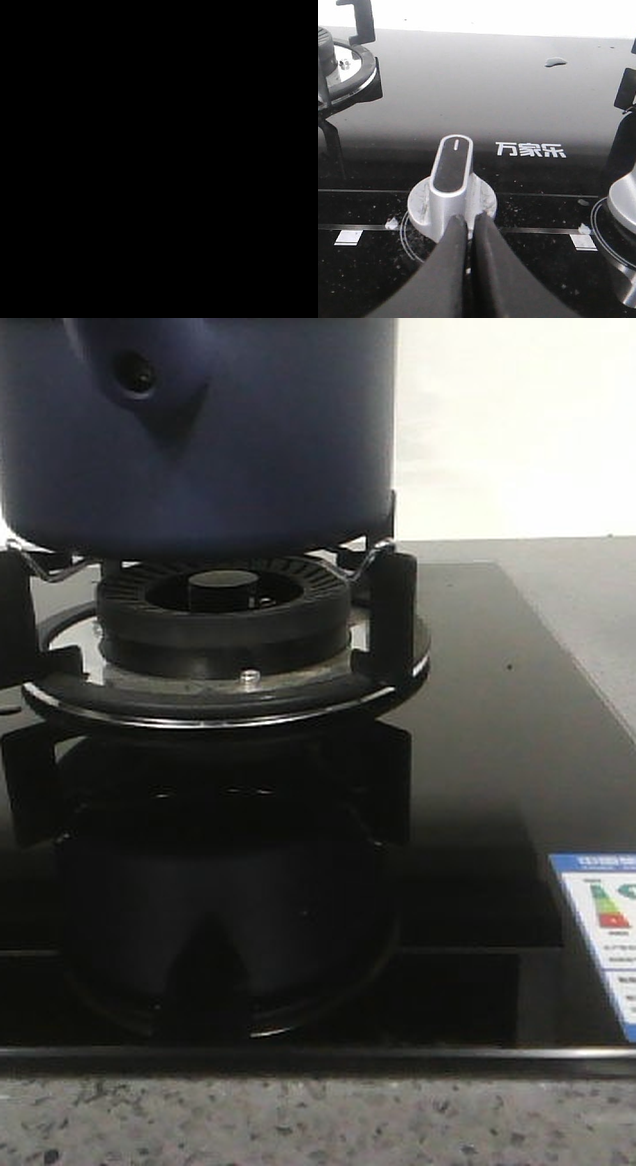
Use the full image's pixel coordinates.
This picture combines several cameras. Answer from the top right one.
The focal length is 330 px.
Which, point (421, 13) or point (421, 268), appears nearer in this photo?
point (421, 268)

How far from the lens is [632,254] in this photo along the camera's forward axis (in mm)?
167

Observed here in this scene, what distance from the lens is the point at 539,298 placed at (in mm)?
69

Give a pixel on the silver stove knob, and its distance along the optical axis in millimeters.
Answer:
[452, 186], 129 millimeters

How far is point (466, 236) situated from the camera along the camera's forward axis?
97mm

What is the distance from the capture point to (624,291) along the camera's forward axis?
152 mm

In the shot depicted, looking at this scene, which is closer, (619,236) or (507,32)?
(619,236)

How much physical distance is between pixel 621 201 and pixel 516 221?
0.054 meters

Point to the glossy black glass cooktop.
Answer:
(458, 99)

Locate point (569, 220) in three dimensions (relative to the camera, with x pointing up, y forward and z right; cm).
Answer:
(-3.4, 18.5, 5.2)

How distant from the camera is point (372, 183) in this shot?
0.668 ft

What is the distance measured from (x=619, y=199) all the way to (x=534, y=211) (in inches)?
1.81

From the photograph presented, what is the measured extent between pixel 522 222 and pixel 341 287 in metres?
0.094

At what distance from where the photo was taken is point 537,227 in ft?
0.589

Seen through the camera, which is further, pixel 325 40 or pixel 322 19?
pixel 322 19

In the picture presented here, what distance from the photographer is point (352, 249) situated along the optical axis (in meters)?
0.164

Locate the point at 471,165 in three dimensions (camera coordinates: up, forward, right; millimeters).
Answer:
(-3, 145, -3)

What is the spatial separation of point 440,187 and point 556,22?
1.681 ft

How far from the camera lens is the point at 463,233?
0.318ft
